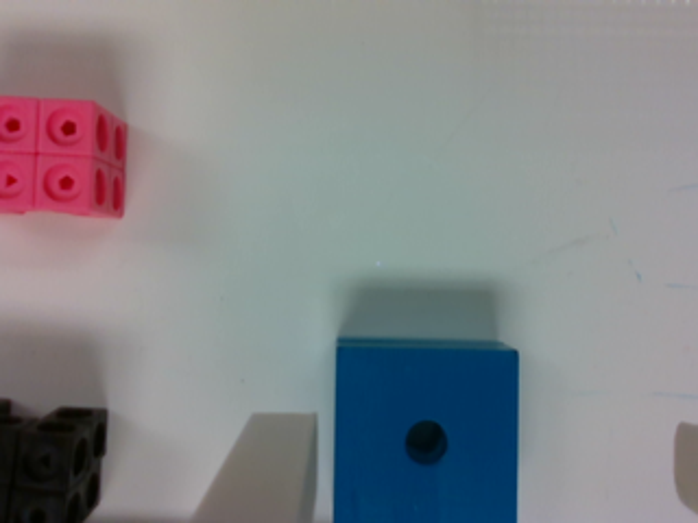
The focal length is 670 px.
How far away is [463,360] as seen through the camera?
0.24 metres

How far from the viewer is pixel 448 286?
26.8cm

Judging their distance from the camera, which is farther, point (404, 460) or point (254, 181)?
point (254, 181)

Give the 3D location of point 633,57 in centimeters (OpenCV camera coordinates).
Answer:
(11.3, -8.1, 27.1)

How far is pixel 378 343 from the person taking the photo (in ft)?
0.82

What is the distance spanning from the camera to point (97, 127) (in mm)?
244

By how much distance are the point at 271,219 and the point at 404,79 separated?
0.08 meters

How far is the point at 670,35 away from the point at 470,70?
0.08 m

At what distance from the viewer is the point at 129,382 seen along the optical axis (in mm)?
264

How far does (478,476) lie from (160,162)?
0.17m

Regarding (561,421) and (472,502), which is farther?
(561,421)

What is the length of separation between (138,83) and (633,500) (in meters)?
0.26

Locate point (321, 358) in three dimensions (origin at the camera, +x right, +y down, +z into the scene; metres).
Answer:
(-0.012, 0.039, 0.266)

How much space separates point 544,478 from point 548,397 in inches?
1.25

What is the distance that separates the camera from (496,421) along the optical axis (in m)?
0.23

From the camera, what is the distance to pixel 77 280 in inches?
10.41

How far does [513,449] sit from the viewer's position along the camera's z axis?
0.767ft

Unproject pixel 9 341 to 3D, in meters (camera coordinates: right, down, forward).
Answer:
(-0.133, 0.032, 0.263)

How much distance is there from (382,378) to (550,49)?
0.486 ft

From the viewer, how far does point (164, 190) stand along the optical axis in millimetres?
266

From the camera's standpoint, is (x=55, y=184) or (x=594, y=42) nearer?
(x=55, y=184)
